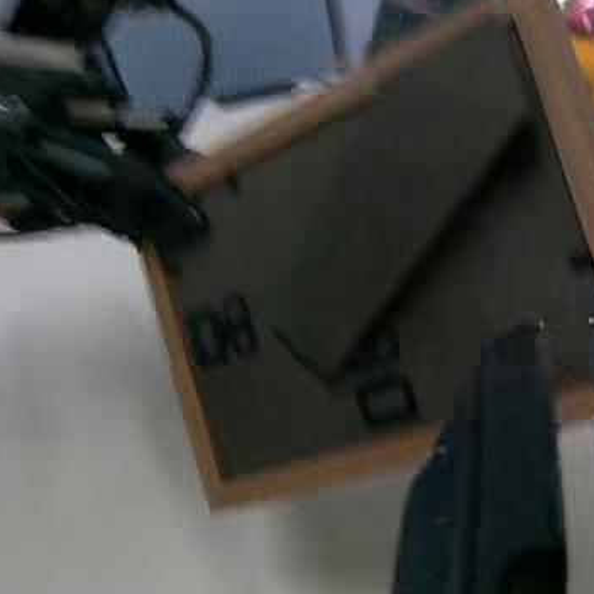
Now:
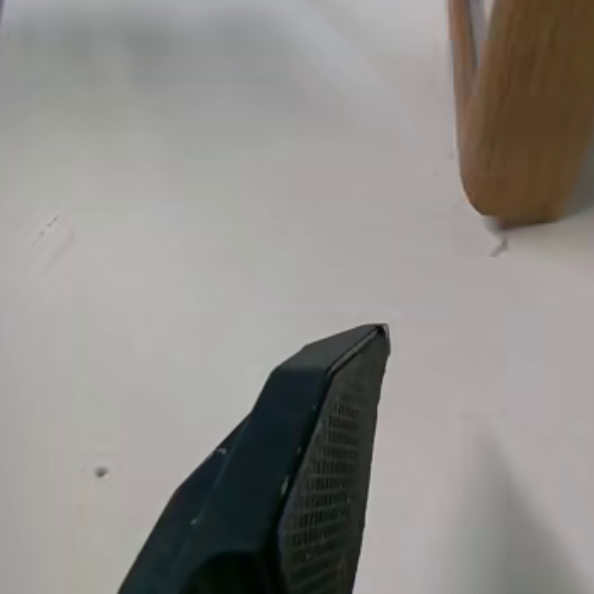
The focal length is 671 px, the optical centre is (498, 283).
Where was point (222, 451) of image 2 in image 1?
on the gripper
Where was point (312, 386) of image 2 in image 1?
on the gripper
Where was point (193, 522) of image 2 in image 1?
on the gripper
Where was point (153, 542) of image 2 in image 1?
on the gripper
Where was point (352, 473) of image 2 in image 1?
on the gripper
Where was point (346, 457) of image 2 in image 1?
on the gripper
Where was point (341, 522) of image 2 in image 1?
on the gripper
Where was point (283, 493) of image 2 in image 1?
on the gripper
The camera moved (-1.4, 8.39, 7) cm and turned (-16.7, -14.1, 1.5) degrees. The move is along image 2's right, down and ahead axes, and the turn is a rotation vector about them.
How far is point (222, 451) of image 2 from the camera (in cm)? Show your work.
In image 1: it moves with the camera, so can't triangulate
Depth ≈ 6.6 cm
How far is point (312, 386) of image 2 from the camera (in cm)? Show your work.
In image 1: it moves with the camera, so can't triangulate
Depth ≈ 7.3 cm
